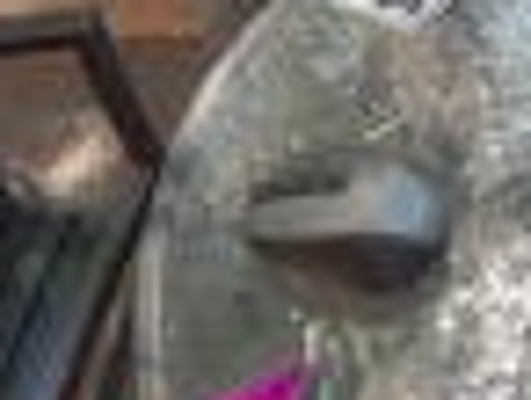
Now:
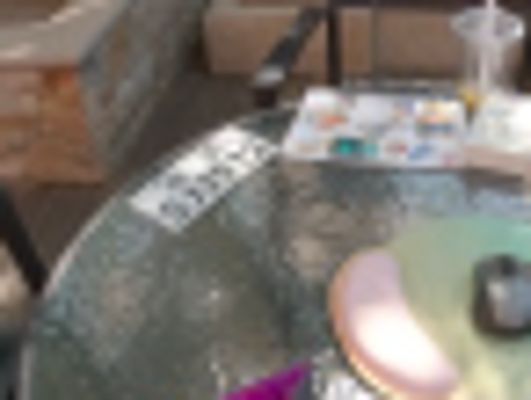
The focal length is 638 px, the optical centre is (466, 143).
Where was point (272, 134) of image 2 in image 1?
out of view
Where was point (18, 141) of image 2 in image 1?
out of view
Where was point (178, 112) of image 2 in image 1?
out of view
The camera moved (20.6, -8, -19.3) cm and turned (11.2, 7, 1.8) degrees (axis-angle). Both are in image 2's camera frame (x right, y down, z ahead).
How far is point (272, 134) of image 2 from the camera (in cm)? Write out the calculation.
Match in image 1: out of view, so can't triangulate
Depth ~ 74.6 cm
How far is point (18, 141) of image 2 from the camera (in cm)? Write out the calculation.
Match in image 1: out of view, so can't triangulate
Depth ~ 164.0 cm
